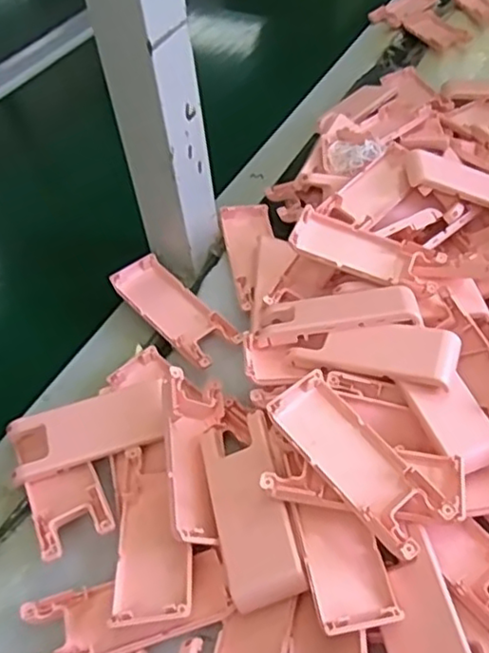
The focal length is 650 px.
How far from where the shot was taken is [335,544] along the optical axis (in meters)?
0.330

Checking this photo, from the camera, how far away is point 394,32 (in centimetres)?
75.4

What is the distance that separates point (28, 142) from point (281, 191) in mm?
971

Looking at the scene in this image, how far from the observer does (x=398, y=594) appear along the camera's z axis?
1.039 ft

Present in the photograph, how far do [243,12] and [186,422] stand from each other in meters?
1.194

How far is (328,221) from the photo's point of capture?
1.495 ft

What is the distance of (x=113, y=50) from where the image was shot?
1.245 ft

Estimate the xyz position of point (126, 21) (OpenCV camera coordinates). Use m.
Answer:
(-0.062, -0.165, 0.359)

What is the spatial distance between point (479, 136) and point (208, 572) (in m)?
0.432

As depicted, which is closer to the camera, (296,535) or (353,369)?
(296,535)

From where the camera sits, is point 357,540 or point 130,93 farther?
point 130,93

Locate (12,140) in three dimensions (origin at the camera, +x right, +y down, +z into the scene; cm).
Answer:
(-44.9, -36.6, 133.1)

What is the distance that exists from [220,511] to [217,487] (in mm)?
13

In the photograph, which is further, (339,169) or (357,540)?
(339,169)

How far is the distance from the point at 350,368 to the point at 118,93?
0.219m

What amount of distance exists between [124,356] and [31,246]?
3.395 feet

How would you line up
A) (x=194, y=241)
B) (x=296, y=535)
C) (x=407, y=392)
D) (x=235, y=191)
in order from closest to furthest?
(x=296, y=535)
(x=407, y=392)
(x=194, y=241)
(x=235, y=191)

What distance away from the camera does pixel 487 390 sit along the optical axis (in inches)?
15.23

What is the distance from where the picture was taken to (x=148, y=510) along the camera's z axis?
1.208ft

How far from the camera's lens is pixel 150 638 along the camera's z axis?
332 mm

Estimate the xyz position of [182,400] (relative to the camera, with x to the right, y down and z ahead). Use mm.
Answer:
(-34, 43, 385)

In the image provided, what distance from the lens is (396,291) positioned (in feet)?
1.355

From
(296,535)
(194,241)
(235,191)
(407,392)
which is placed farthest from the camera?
(235,191)
